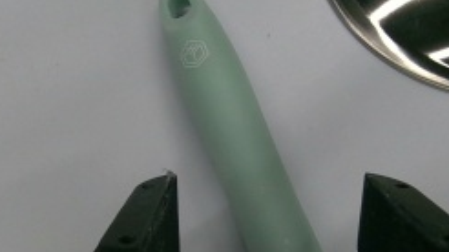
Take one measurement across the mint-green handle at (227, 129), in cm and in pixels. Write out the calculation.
Real span ~ 2.2 cm
Opposite edges: (203, 140), (262, 115)
Apparent span = sqrt((262 - 203)**2 + (140 - 115)**2) = 64 px
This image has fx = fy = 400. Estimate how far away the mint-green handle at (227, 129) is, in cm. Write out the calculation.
Distance from the camera = focal length * real span / apparent span = 400 * 2.2 / 64 = 13.8 cm
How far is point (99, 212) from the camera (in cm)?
14.9
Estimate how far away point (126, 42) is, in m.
0.17
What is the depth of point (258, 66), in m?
0.17
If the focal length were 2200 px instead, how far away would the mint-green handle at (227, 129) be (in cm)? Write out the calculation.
Distance from the camera = focal length * real span / apparent span = 2200 * 2.2 / 64 = 75.6 cm
